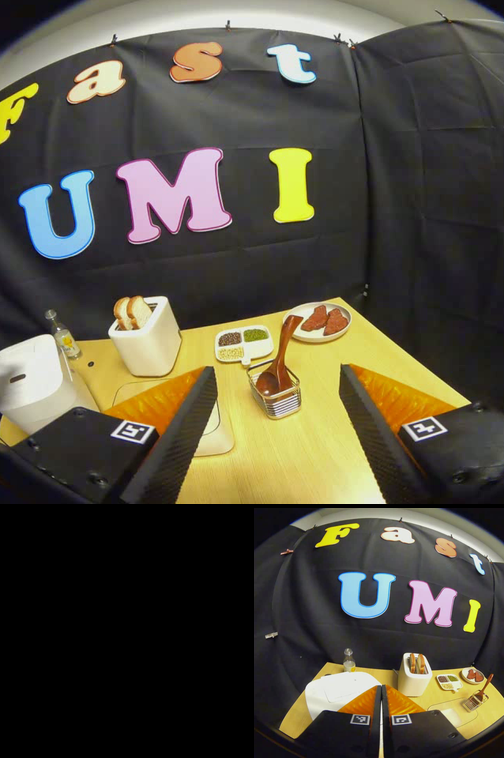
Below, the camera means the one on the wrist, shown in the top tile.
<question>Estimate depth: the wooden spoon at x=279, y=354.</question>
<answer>431 mm</answer>
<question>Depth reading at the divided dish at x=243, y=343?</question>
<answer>649 mm</answer>
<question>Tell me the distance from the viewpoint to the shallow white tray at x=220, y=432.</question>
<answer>309 mm</answer>
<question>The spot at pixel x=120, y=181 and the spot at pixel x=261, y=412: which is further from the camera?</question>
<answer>The spot at pixel x=120, y=181</answer>
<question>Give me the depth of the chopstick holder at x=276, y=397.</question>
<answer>354 mm</answer>
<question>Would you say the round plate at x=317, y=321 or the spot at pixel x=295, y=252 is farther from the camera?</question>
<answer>The spot at pixel x=295, y=252</answer>
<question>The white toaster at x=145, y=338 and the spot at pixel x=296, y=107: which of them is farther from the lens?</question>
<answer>The spot at pixel x=296, y=107</answer>
